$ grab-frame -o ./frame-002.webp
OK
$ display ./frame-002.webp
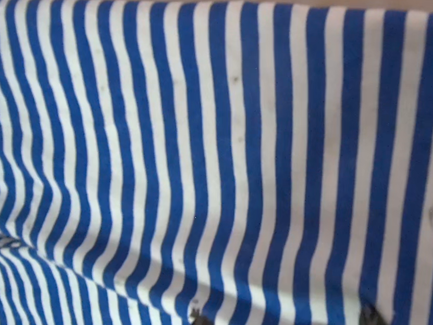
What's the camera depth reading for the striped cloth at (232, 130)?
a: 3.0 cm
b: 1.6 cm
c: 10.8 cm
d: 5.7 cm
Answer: c
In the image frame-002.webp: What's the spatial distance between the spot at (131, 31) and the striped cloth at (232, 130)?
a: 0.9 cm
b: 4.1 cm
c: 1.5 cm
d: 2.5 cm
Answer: b
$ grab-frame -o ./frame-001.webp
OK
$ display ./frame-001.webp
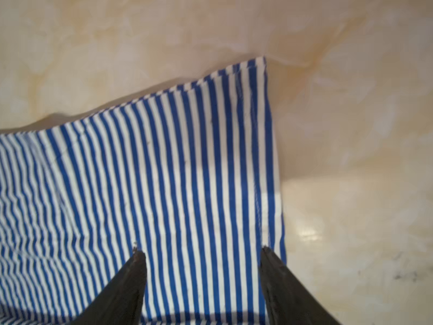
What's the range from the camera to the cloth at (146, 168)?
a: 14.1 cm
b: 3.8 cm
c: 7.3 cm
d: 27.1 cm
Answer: a
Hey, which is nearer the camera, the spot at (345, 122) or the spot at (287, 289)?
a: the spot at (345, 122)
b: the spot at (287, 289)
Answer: b
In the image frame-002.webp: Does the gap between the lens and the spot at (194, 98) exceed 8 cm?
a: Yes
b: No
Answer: a
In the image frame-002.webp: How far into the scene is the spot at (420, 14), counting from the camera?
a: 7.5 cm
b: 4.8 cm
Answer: a
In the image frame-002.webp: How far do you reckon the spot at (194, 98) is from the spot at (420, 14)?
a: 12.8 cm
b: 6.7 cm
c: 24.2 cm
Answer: b
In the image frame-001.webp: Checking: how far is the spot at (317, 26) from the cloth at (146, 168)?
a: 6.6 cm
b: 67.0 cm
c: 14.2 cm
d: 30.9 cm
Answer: c
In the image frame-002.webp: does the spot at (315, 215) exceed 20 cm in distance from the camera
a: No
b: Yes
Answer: a
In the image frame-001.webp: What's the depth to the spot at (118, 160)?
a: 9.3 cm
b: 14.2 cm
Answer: b
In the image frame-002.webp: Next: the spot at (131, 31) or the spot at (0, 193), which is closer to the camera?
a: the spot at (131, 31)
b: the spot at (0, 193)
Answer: a
